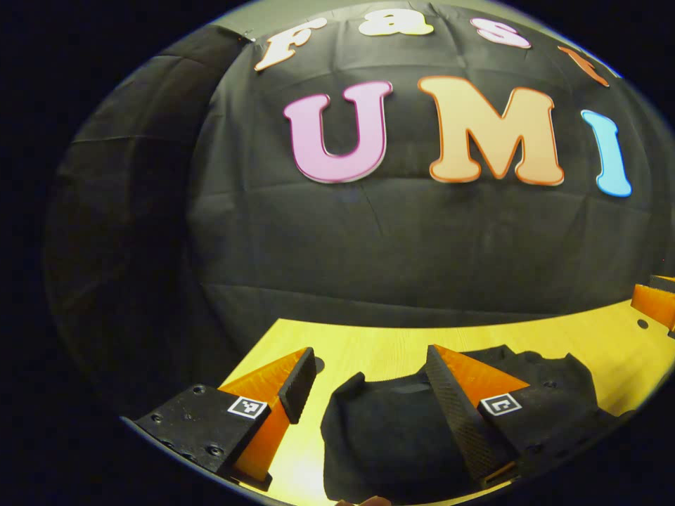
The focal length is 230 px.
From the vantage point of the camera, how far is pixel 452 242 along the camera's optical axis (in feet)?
1.453

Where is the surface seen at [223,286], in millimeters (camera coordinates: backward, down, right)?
(-680, 124, -392)

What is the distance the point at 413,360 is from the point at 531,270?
1.195 ft

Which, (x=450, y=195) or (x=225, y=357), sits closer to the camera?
(x=450, y=195)

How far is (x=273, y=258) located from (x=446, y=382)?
0.608 metres

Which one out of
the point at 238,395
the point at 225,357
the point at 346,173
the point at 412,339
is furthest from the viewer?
the point at 225,357

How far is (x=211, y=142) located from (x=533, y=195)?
947 millimetres

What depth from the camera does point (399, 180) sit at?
45.5 centimetres

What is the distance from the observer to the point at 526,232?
0.351m

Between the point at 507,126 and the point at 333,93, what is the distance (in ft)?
1.431

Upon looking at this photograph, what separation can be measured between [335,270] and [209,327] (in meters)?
0.539

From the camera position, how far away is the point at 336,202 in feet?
1.752

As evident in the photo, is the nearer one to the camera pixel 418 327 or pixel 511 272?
pixel 511 272

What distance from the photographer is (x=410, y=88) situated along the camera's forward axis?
1.176 feet

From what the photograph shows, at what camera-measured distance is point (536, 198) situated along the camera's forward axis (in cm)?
31.5

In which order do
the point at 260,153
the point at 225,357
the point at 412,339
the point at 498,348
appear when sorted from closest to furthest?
the point at 498,348 → the point at 412,339 → the point at 260,153 → the point at 225,357

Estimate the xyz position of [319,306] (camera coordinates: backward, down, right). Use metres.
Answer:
(-0.619, 0.173, -0.054)

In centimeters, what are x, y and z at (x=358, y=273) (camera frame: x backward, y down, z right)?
(-55.6, 5.9, 5.2)

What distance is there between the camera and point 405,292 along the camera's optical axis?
0.520 metres

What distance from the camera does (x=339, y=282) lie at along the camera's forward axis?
0.580 meters

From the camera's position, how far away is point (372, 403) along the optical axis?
23.3cm

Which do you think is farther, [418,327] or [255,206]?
[255,206]

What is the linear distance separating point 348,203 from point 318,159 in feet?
0.521
